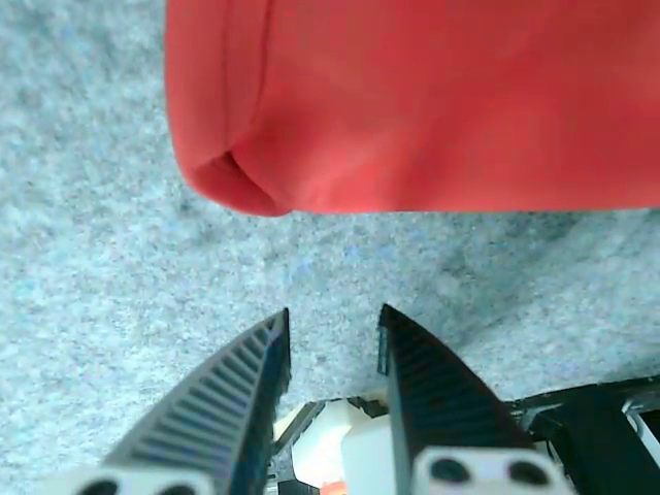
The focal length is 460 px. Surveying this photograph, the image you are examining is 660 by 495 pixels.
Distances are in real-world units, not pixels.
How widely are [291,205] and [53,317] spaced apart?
0.10m

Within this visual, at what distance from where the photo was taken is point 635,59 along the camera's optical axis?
12.1 cm

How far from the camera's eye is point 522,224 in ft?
0.55

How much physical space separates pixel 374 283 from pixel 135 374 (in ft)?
0.35

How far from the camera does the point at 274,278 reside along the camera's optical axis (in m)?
0.16

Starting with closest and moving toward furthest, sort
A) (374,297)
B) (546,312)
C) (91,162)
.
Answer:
(91,162)
(374,297)
(546,312)

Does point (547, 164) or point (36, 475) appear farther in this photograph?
point (36, 475)

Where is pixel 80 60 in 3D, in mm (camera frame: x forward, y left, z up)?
(109, 58, 44)

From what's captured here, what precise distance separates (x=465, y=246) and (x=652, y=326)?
0.13 m

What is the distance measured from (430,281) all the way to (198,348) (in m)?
0.10

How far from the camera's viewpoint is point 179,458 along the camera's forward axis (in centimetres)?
7.9

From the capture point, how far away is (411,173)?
0.448 feet

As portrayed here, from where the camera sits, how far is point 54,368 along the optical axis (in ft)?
0.60

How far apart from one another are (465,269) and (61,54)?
14.5 cm

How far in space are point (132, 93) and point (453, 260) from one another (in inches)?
4.71

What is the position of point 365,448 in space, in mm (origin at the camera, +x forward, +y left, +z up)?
(201, -16, -86)

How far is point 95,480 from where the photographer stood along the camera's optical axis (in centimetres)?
7.2

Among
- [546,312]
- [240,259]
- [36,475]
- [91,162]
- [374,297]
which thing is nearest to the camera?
[91,162]

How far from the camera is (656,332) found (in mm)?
236

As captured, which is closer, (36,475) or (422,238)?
(422,238)

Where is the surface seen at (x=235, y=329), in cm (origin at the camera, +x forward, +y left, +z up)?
(17.8, 3.6, -3.1)

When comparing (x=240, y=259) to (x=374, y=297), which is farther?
(x=374, y=297)

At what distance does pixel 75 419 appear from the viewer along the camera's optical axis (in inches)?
8.17
